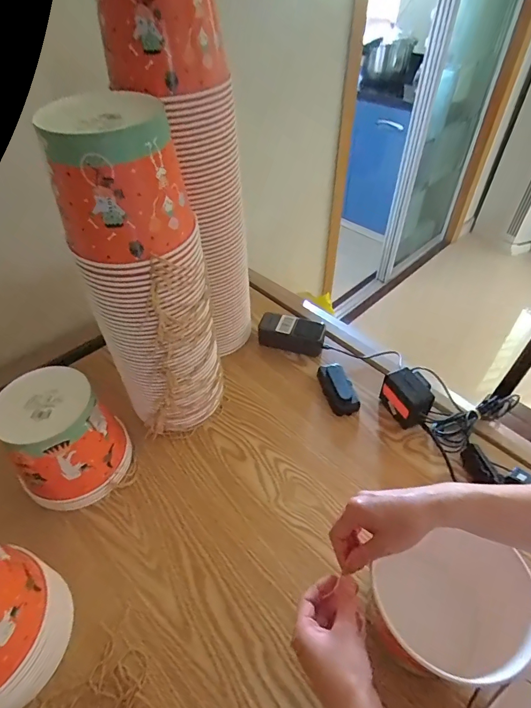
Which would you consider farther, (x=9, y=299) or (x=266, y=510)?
(x=9, y=299)

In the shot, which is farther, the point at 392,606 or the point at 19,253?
the point at 19,253

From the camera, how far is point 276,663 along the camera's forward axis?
47.5 cm

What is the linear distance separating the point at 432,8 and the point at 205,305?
7.380ft

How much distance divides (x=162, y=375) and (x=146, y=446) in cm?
15.6

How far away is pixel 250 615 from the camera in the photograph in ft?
1.670

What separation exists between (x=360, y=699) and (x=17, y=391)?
533 mm

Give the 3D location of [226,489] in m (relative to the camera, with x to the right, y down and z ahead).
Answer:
(-0.060, 0.210, 0.624)

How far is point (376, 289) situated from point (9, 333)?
1773mm

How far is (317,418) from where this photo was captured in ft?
2.341

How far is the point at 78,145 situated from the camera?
14.84 inches

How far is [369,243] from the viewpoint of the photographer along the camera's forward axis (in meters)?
2.584

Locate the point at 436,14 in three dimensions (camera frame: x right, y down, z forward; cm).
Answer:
(80.8, -160.6, 191.8)

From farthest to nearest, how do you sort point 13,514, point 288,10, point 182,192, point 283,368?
point 288,10
point 283,368
point 13,514
point 182,192

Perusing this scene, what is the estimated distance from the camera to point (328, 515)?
0.595 metres

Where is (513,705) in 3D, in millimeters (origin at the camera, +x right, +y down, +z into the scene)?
(196, 278, 320)

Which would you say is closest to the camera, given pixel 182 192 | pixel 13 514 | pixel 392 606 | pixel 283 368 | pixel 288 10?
pixel 182 192

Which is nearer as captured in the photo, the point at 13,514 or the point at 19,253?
the point at 13,514

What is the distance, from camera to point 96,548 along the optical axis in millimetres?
563

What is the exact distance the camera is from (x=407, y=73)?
2185 mm

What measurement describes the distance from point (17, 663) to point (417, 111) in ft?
8.791

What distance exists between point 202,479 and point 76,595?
0.713ft

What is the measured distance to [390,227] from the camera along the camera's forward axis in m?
2.462
